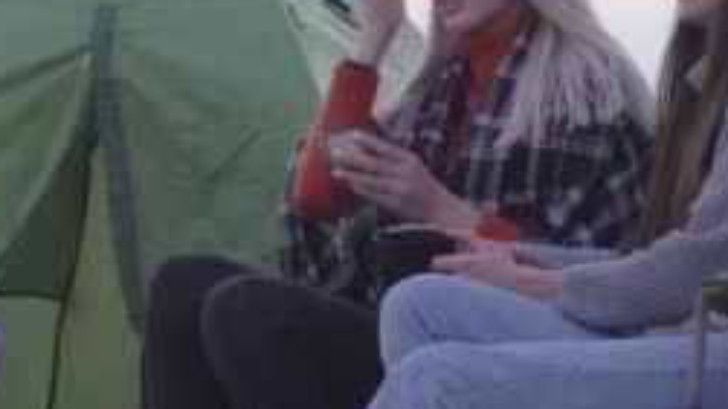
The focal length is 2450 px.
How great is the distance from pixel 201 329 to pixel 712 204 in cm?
83

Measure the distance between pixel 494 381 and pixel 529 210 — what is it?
0.68 meters

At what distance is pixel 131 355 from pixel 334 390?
122 centimetres

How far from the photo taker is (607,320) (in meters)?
3.20

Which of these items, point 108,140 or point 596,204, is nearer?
point 596,204

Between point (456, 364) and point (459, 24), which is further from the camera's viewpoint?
point (459, 24)

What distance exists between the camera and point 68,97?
4.59m

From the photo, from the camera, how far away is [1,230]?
4.57m

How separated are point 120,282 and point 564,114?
1.19 m

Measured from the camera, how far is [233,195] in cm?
441

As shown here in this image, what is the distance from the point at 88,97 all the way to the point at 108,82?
0.05 metres

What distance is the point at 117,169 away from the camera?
4.50m

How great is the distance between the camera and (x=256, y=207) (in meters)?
4.37

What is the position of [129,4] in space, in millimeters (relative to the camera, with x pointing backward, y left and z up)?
(-4633, 444, 379)

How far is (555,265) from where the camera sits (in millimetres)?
3456

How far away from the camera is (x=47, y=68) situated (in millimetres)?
4615

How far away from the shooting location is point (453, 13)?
3.76 metres

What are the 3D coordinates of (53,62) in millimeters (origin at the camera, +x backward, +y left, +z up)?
(-4605, 584, 269)

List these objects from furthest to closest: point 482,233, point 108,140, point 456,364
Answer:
point 108,140 > point 482,233 > point 456,364

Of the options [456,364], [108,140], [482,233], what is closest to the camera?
[456,364]

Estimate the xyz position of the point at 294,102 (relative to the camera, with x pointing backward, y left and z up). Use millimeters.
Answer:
(-4443, 126, 184)

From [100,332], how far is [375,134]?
3.67ft
